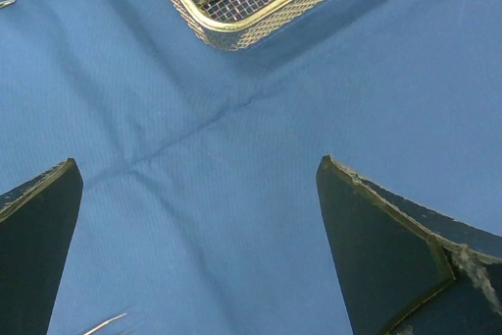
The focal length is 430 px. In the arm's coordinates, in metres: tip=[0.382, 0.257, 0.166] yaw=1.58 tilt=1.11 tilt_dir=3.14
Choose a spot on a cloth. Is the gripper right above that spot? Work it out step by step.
Cloth: pixel (438, 79)
Where the gripper would land: (194, 193)
Error right in the image ≈ 0.181 m
Error up in the image ≈ 0.084 m
Image right, in the arm's axes = (cos(yaw), sin(yaw)) = (cos(1.58), sin(1.58)) = (-0.009, 1.000)
Image up, in the arm's axes = (-sin(yaw), cos(yaw)) = (-1.000, -0.009)
Move = error right * image right + error up * image up = 0.181 * (-0.009, 1.000) + 0.084 * (-1.000, -0.009) = (-0.086, 0.180) m
Target = tip + move = (0.382, 0.257) + (-0.086, 0.180) = (0.296, 0.437) m
Length of the move = sqrt((-0.086)^2 + 0.180^2) = 0.199 m
Lined up (within 0.02 m)? 0.199 >= 0.02, so no
